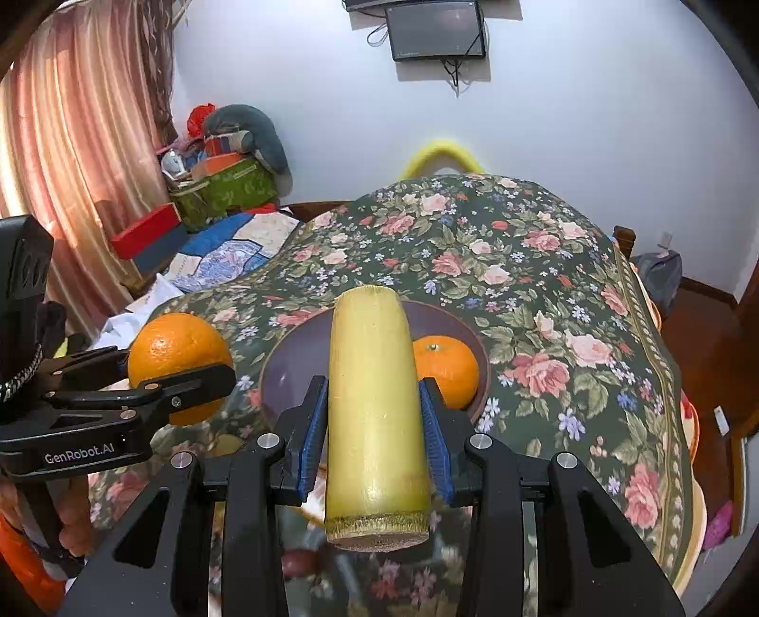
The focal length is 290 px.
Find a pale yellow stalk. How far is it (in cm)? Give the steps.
Position in the image: (375, 404)
Edge pixels: (328, 418), (422, 418)
Size in pixels = 422 - 328 = 94 px
Physical size ≈ 3.1 cm
Distance from the camera = focal length · physical size / size in pixels = 290 · 3.1 / 94 = 9.6 cm
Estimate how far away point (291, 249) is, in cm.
56.1
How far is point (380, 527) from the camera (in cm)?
6.5
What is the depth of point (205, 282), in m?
0.712
